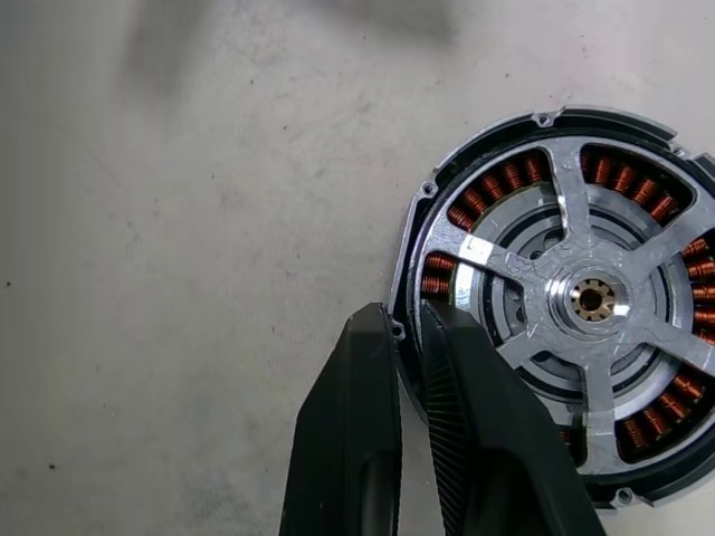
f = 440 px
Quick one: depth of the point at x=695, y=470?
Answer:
10.1 cm
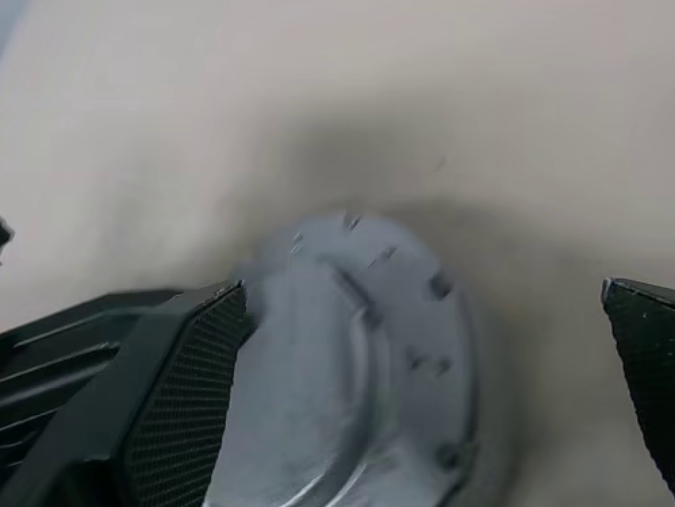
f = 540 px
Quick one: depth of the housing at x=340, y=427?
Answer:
11.0 cm
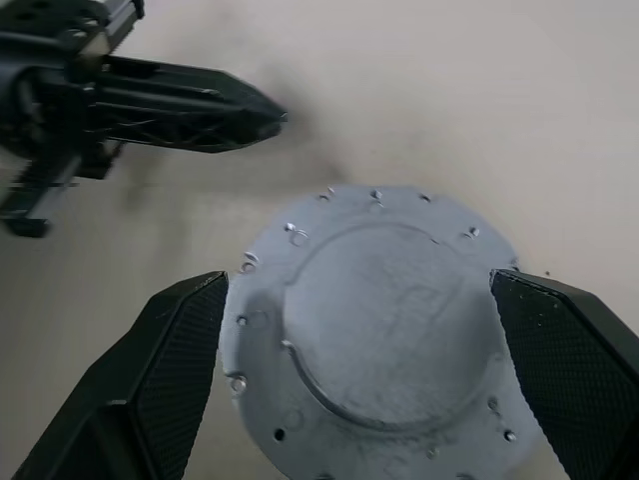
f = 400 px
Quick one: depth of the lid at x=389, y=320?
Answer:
11.1 cm
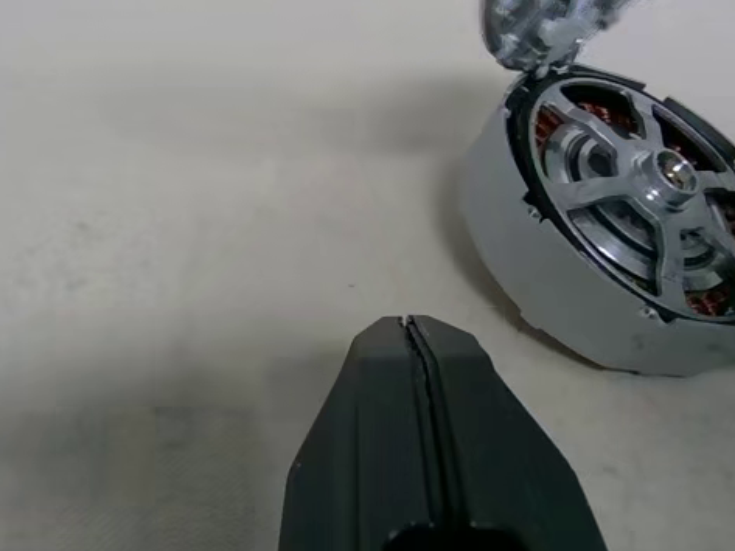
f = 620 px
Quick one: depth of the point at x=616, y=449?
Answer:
13.3 cm
